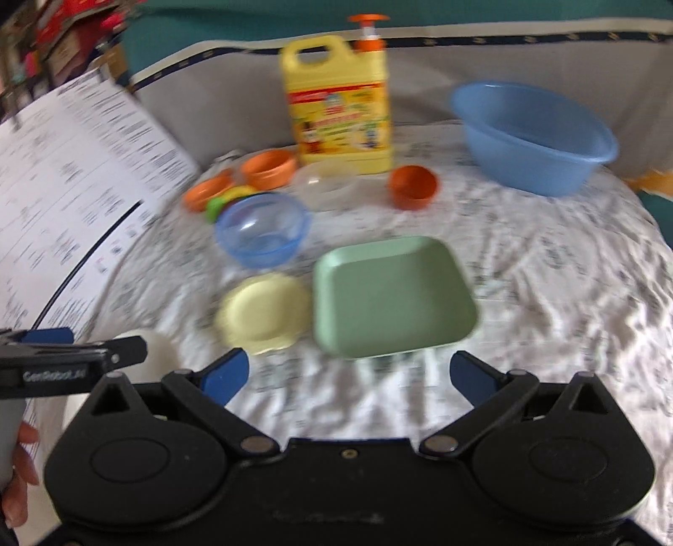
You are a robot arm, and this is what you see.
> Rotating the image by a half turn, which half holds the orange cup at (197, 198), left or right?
right
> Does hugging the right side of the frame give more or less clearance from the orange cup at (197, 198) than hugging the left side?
more
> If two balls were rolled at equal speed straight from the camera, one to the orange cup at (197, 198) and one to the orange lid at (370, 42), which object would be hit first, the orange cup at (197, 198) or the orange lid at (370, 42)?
the orange lid
